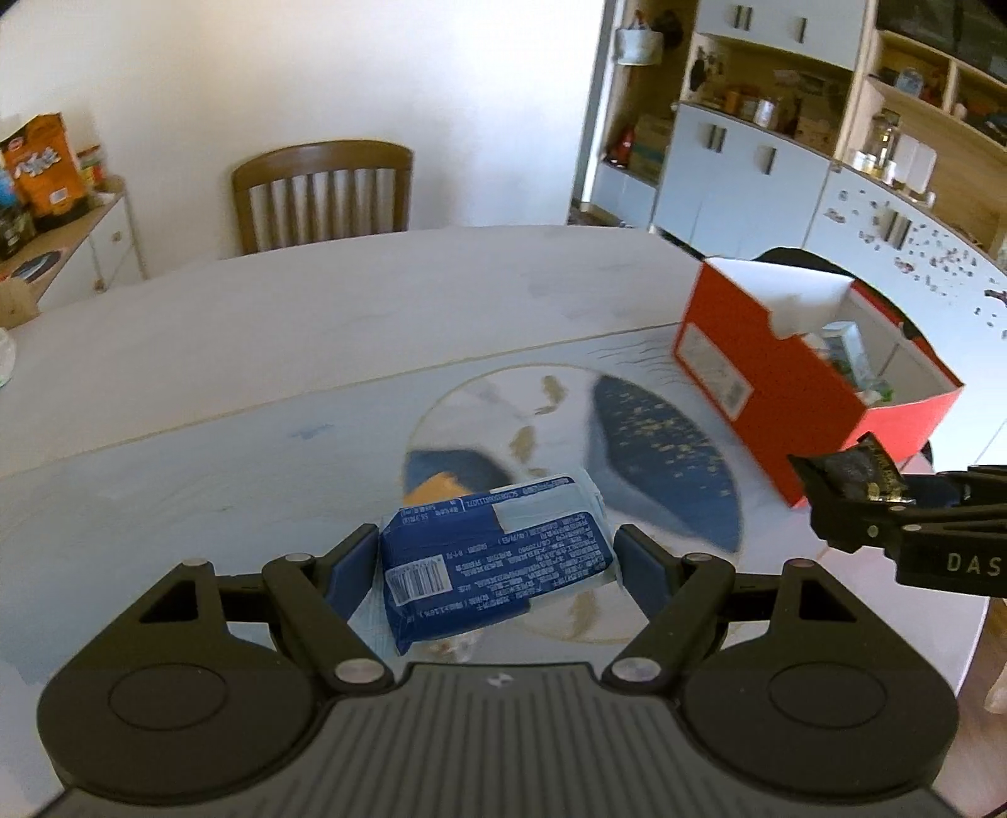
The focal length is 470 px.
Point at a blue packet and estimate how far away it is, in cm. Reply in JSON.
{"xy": [466, 564], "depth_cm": 13.4}
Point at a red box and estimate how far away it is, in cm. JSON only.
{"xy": [739, 341], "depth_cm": 36.2}
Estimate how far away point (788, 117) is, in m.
1.749
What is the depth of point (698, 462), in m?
0.349
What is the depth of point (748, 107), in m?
1.774
